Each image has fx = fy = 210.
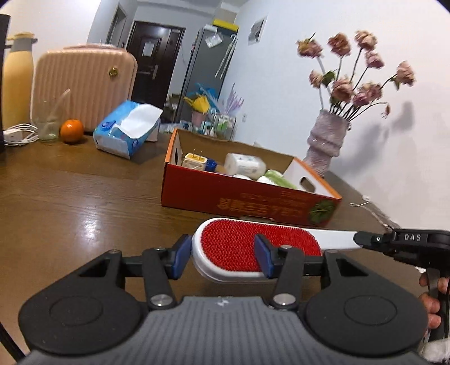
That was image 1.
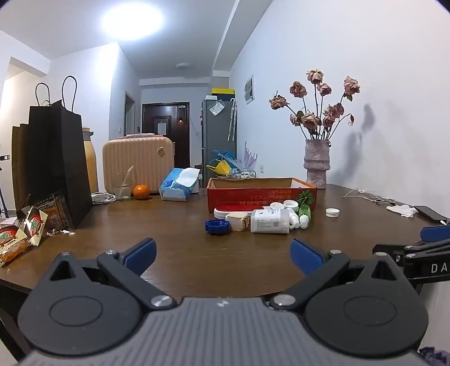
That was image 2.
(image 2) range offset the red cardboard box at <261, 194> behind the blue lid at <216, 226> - 5.8 in.
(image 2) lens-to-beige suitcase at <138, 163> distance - 31.2 in.
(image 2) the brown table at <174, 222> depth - 20.2 in.
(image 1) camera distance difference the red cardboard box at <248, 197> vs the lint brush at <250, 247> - 7.1 in.
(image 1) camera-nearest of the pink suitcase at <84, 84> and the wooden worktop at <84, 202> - The wooden worktop.
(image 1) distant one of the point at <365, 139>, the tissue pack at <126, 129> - The point at <365, 139>.
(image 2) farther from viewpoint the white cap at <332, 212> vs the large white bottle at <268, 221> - The white cap.
